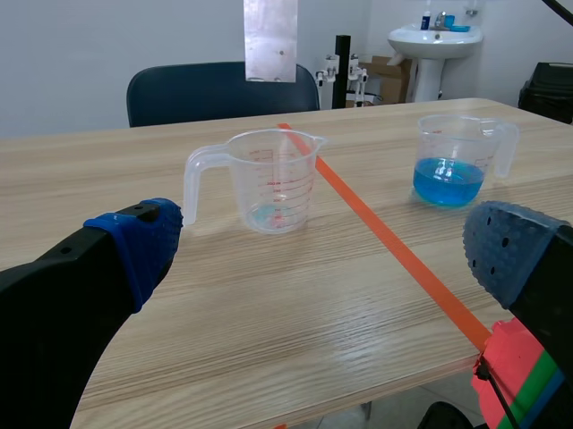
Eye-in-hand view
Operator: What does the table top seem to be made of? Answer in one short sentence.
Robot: The table top seems to be made of wood or a wood-look laminate.
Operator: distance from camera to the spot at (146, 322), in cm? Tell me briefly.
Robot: I'd estimate 26.9 cm.
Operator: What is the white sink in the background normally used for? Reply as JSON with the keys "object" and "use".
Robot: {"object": "sink", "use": "washing hands"}
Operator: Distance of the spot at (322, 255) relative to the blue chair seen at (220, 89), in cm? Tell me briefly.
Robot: About 53.8 cm apart.
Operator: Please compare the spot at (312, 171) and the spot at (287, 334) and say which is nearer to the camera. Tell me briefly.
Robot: The spot at (287, 334) is closer.
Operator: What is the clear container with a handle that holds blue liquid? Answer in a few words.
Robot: A plastic measuring cup
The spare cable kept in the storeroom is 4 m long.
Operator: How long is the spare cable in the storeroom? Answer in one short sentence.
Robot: The spare cable is 4 m long.
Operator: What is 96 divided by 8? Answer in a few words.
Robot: It is 12
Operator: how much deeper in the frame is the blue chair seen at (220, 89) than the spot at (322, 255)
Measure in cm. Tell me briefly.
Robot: Approximately 40.1 cm.
